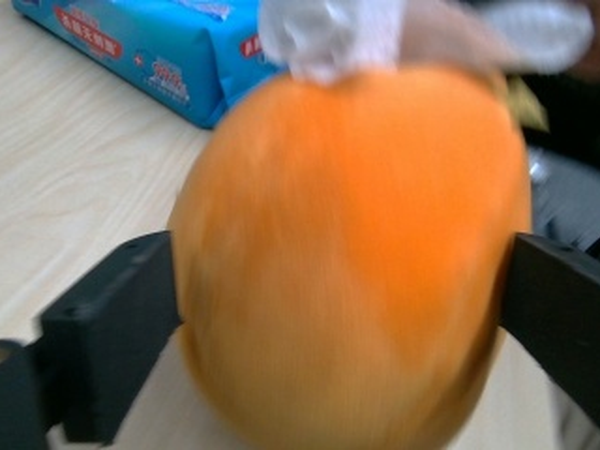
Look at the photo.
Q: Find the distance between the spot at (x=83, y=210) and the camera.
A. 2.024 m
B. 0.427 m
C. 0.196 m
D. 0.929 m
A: C
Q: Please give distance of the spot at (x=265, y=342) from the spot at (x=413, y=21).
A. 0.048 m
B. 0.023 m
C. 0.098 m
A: C
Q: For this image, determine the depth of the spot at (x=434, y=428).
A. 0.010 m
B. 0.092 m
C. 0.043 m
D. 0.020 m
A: B
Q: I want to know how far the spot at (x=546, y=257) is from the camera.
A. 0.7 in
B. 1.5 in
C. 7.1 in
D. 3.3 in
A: D
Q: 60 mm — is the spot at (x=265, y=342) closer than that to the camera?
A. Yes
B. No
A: B
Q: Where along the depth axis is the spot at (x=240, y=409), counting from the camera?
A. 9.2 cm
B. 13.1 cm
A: A
